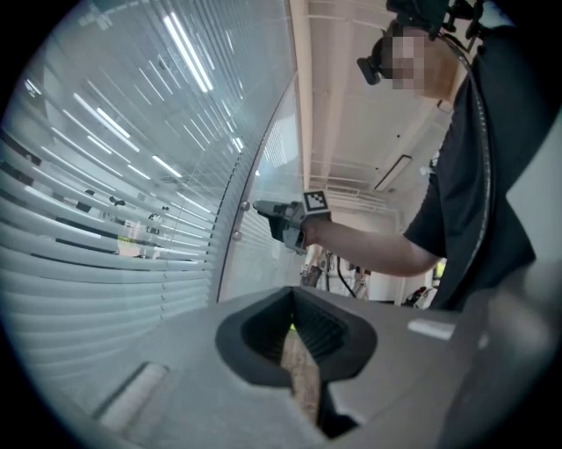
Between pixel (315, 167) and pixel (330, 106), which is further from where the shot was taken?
Pixel (315, 167)
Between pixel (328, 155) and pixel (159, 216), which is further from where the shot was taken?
Pixel (328, 155)
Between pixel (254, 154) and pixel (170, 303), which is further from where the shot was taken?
Pixel (254, 154)
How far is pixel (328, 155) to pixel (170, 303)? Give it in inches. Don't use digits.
One hundred thirty-six inches
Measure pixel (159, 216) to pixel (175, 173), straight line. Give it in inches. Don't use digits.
Three inches
